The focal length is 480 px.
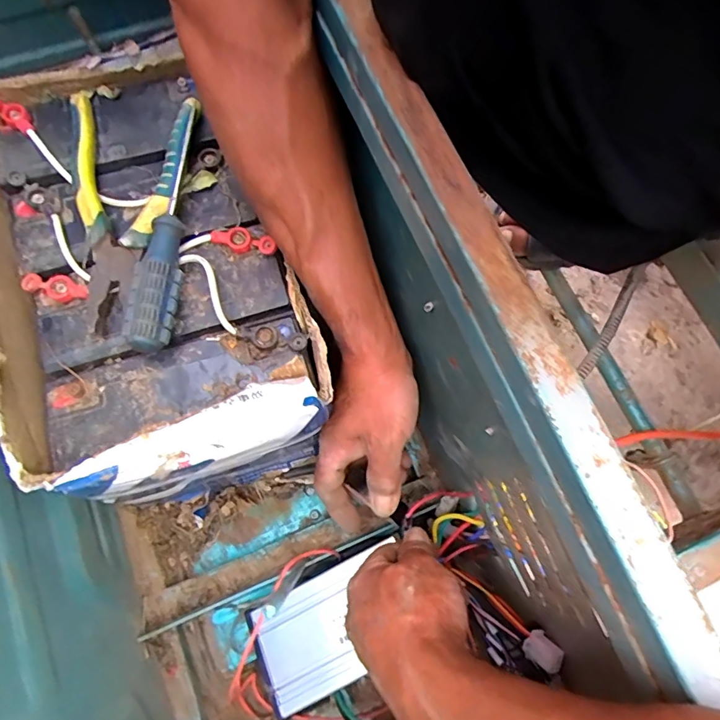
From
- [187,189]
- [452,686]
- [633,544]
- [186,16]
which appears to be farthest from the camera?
[187,189]

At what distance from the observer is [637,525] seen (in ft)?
0.559

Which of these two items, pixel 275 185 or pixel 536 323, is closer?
pixel 536 323

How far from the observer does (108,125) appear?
37.6 centimetres

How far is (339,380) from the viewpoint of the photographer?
1.110 ft

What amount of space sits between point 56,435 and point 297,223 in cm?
20.7

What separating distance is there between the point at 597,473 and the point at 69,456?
0.302 meters

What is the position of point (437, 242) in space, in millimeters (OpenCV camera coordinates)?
(36, -54, 222)

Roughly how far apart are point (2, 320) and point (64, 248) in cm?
6.5

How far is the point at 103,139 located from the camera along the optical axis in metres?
0.369

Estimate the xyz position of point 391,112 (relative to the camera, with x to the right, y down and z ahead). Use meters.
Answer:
(0.014, -0.112, 0.216)

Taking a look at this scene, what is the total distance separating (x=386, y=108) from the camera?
218mm

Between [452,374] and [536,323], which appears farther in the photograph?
[452,374]

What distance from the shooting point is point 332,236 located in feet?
0.981

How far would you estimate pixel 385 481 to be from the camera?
13.02 inches

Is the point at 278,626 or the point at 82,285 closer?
the point at 82,285

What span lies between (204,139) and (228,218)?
0.071 metres

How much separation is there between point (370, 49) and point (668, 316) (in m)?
0.836

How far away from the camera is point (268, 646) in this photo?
39.0cm

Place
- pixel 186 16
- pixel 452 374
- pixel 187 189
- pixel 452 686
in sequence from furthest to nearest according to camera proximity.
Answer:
pixel 187 189 → pixel 452 374 → pixel 186 16 → pixel 452 686

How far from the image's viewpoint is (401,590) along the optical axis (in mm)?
276

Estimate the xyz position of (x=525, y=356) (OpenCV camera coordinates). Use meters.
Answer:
(0.064, -0.001, 0.185)

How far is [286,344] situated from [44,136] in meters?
0.257
